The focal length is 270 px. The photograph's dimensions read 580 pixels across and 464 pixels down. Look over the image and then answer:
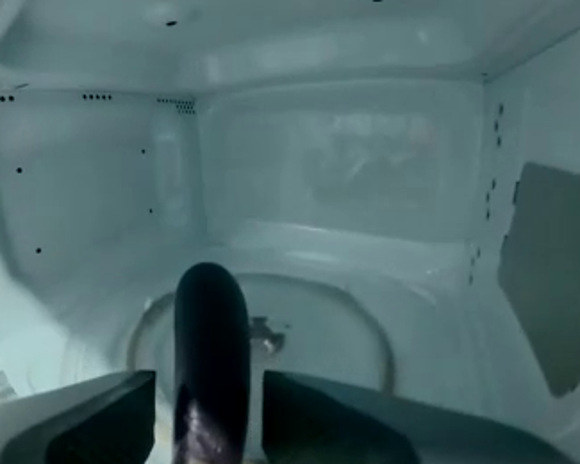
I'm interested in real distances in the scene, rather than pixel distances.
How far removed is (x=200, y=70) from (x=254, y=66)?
0.158 ft

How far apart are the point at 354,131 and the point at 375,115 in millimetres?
24

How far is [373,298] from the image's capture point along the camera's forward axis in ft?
0.73

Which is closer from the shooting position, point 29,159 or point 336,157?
point 29,159

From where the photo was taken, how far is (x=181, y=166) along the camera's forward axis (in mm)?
277

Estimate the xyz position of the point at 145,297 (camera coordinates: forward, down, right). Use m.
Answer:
(0.196, 0.055, -0.117)

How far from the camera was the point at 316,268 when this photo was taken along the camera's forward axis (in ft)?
0.87

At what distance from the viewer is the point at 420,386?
141 millimetres

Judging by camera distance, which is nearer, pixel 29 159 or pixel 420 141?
pixel 29 159

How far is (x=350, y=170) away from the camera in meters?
0.26

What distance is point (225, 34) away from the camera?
6.65 inches

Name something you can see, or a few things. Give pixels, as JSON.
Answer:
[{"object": "dark purple eggplant", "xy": [211, 341]}, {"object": "glass turntable", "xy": [341, 325]}]

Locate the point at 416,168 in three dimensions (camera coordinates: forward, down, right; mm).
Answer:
(244, -56, 115)

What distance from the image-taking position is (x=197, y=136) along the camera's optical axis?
0.28 metres

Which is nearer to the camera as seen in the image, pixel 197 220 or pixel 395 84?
pixel 395 84

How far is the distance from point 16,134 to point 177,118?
0.547 ft

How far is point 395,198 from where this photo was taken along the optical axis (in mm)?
260

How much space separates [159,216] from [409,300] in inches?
9.91
